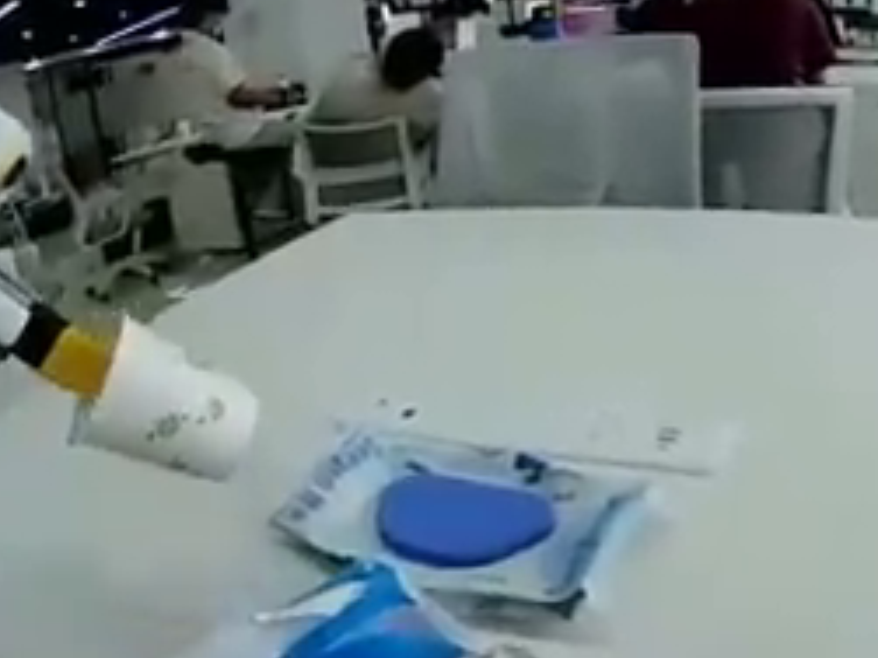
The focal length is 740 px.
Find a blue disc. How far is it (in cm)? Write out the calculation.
Position in the image: (439, 519)
Edges: (379, 519), (554, 519)
Size in the image = 554 − 379 = 175 px
Physical size ≈ 10.4 cm
Depth = focal length × physical size / size in the image = 740 × 10.4 / 175 = 44.0 cm
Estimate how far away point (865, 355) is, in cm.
58.8
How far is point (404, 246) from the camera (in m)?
1.032
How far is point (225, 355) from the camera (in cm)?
74.0
